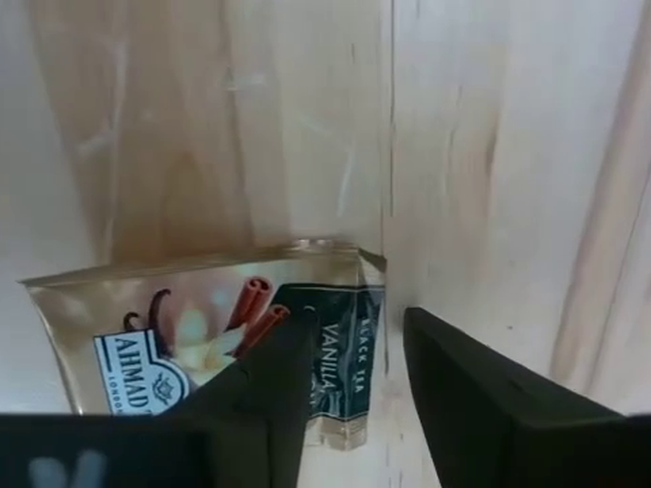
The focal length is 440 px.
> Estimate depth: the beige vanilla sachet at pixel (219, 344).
85 millimeters
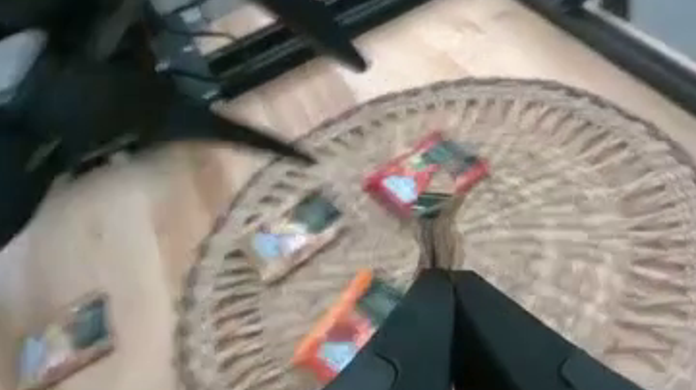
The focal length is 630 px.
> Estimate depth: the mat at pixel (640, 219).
386 millimeters
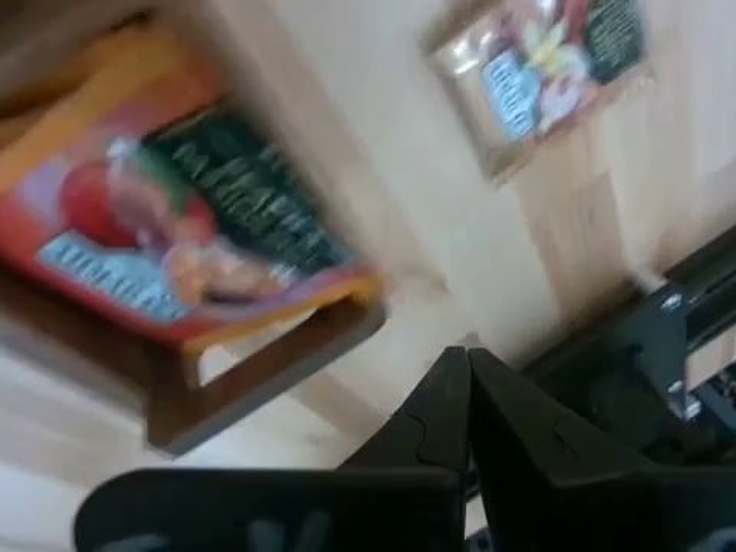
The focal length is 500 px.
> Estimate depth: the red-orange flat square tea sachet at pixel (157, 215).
100 millimeters
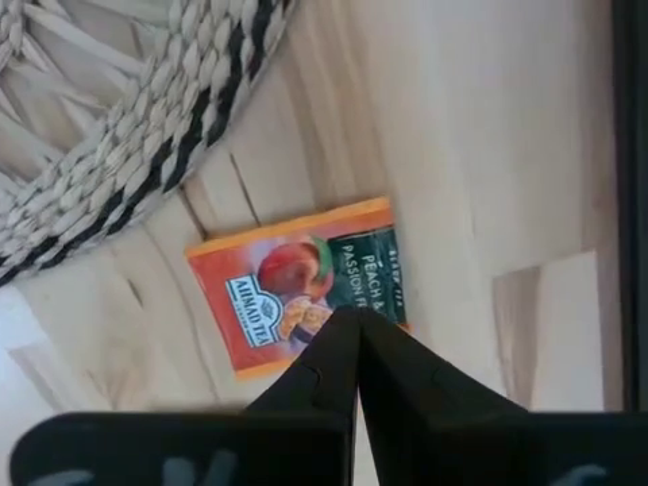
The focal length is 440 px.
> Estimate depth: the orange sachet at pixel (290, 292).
163 millimeters
